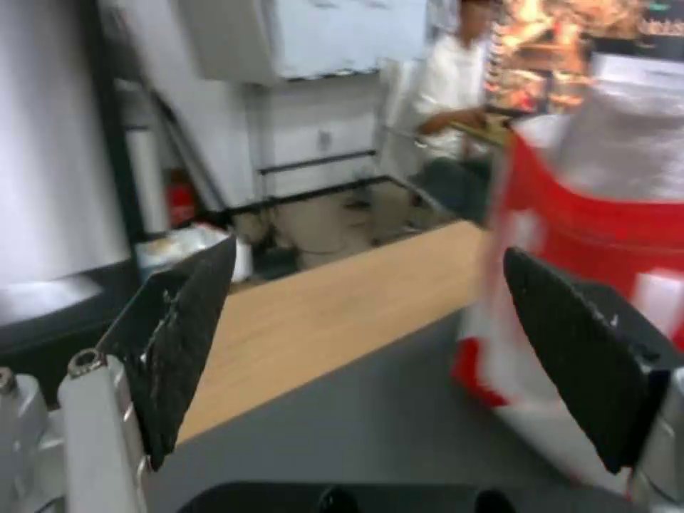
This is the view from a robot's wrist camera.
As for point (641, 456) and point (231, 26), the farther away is point (231, 26).
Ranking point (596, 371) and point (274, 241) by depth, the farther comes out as point (274, 241).
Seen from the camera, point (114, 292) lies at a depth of 51.3 cm.
